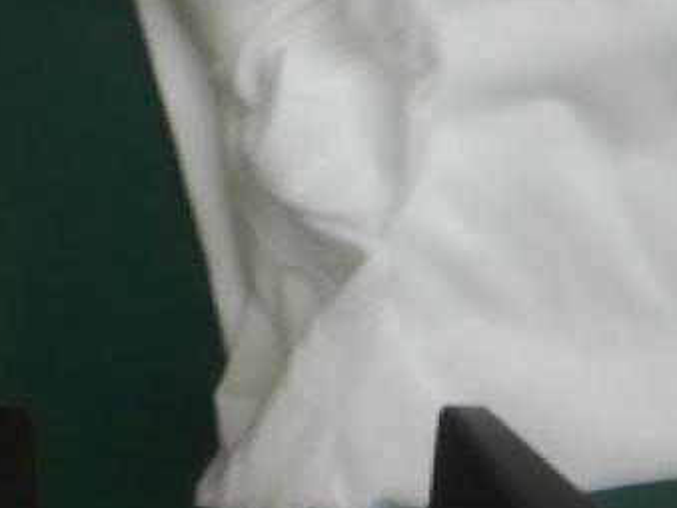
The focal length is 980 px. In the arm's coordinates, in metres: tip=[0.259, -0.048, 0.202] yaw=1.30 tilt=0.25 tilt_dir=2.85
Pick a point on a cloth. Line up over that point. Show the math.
Cloth: pixel (516, 57)
Where the gripper would land: (235, 295)
Gap right in the image ≈ 0.068 m
Gap up in the image ≈ 0.055 m
Image right, in the arm's axes = (cos(yaw), sin(yaw)) = (cos(1.30), sin(1.30)) = (0.267, 0.964)
Image up, in the arm's axes = (-sin(yaw), cos(yaw)) = (-0.964, 0.267)
Move = gap right * image right + gap up * image up = 0.068 * (0.267, 0.964) + 0.055 * (-0.964, 0.267) = (-0.035, 0.080) m
Target = tip + move = (0.259, -0.048) + (-0.035, 0.080) = (0.224, 0.032) m
Length of the move = sqrt((-0.035)^2 + 0.080^2) = 0.087 m
Lined up to begin with (within 0.02 m)? 0.087 >= 0.02, so no
